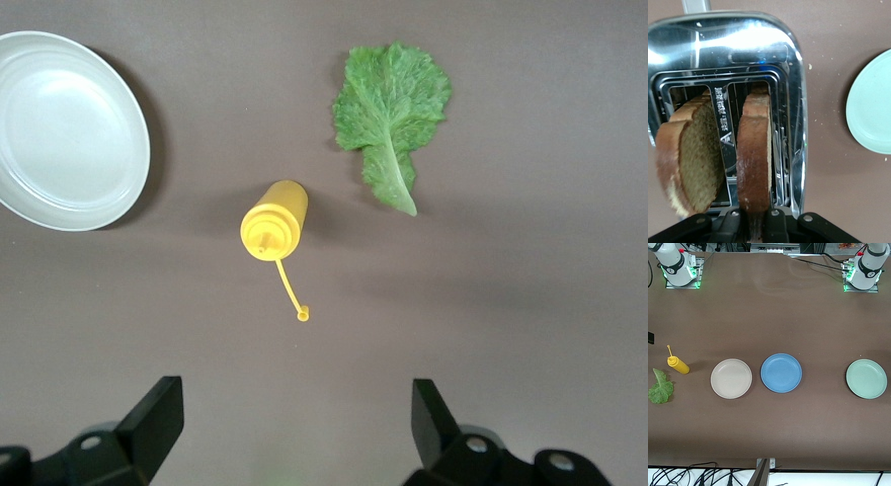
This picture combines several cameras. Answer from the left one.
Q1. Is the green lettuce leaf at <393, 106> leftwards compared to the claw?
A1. No

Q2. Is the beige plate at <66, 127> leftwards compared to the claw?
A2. Yes

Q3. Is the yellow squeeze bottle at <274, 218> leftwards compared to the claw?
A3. Yes

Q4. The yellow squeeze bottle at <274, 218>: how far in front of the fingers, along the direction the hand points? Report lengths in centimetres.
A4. 14.7cm

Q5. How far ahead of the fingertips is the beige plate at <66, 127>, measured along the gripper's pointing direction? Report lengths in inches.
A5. 10.8in

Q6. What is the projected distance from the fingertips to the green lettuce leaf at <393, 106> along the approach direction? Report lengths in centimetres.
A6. 25.1cm

